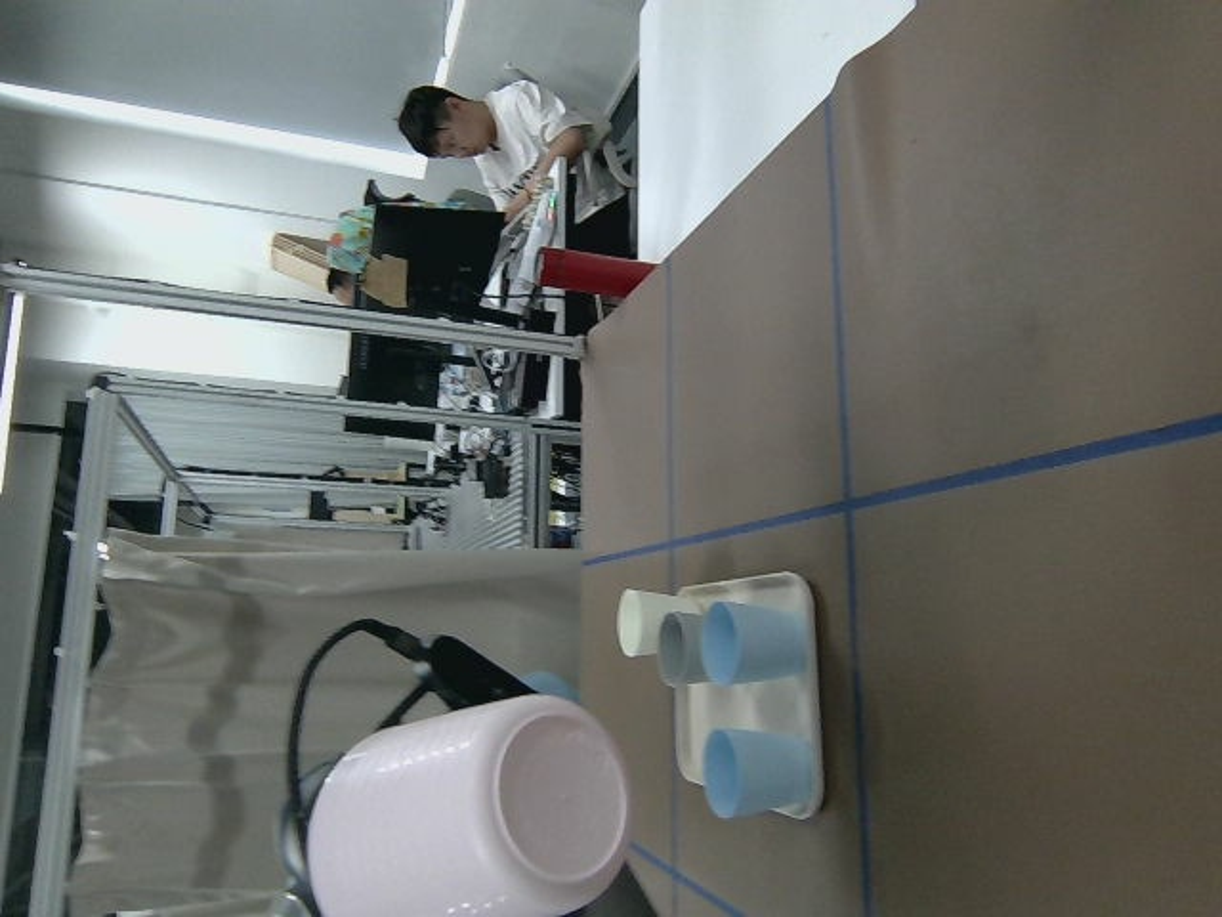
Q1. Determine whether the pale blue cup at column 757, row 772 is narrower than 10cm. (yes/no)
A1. Yes.

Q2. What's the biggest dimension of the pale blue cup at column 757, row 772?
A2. 9.6cm end to end.

